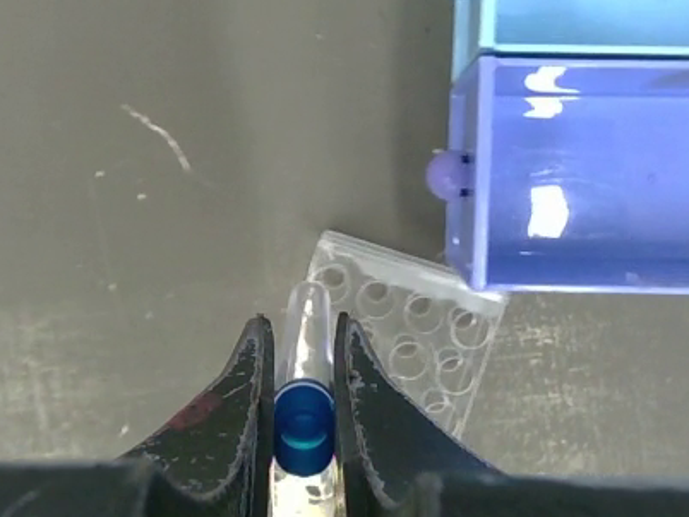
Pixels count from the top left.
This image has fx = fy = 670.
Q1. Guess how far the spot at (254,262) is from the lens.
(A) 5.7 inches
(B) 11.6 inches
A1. (B) 11.6 inches

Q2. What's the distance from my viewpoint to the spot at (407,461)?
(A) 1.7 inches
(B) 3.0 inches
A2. (B) 3.0 inches

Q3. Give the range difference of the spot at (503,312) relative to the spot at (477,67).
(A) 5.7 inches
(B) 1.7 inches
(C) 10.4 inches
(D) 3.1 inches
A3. (D) 3.1 inches

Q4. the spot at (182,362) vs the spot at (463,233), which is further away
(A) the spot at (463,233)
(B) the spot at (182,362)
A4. (B) the spot at (182,362)

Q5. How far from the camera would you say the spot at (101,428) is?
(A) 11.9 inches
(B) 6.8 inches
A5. (A) 11.9 inches

